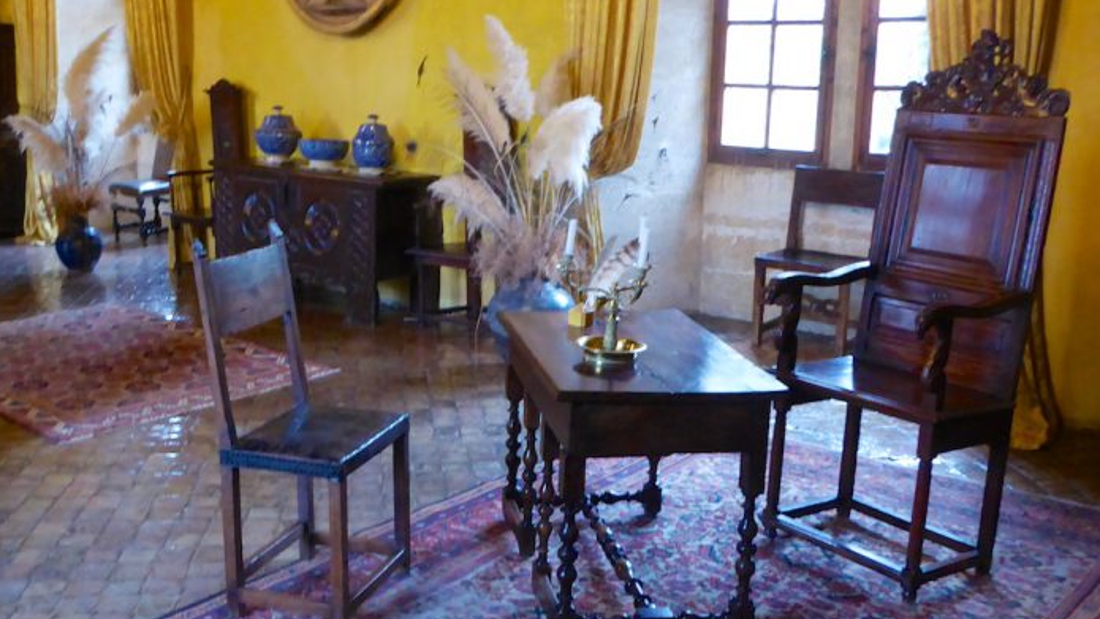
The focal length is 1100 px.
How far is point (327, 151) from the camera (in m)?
6.506
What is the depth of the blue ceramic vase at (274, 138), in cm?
671.9
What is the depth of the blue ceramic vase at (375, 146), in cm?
618.0
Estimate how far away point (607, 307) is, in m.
2.730
